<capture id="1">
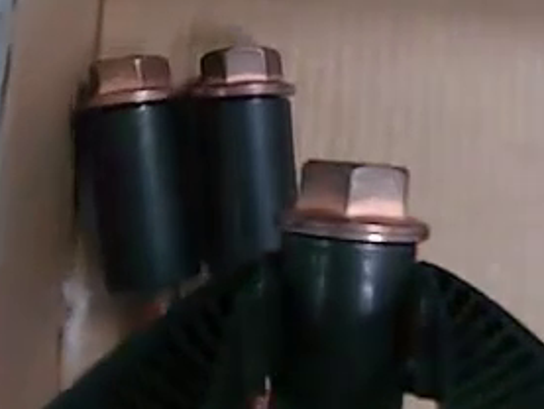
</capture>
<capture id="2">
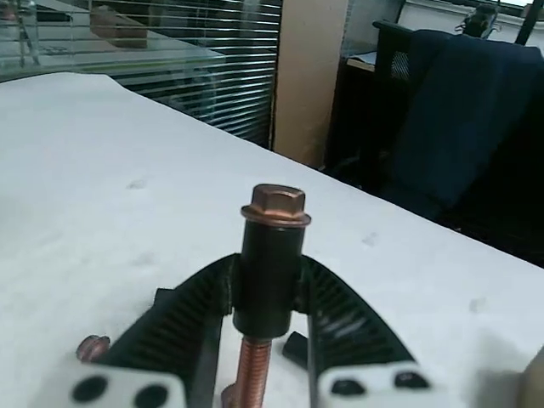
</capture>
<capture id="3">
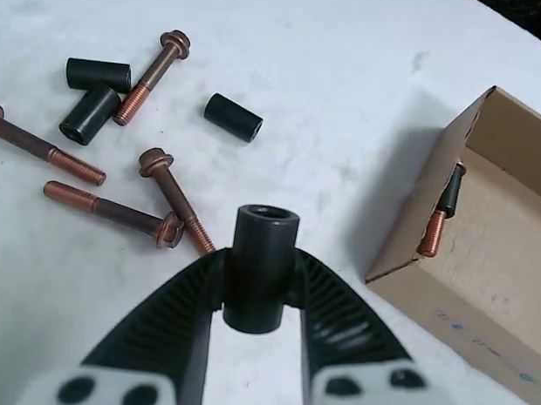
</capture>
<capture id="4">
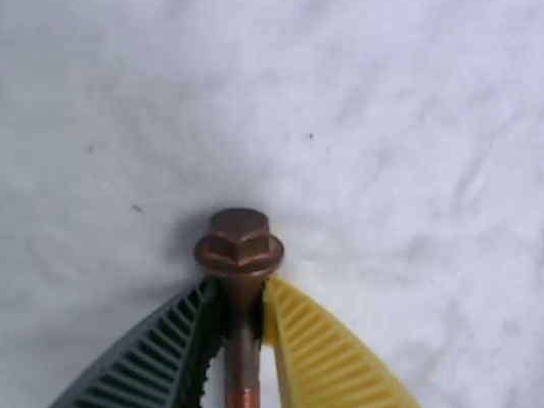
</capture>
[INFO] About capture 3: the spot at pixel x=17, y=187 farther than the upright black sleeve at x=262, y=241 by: 10.0 cm.
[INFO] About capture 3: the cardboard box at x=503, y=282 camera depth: 24.6 cm.
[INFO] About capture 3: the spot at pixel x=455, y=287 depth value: 18.4 cm.
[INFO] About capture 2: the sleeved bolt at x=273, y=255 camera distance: 11.1 cm.
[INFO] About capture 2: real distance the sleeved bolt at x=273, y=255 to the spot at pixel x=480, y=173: 48.4 cm.
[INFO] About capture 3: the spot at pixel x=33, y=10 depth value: 25.9 cm.
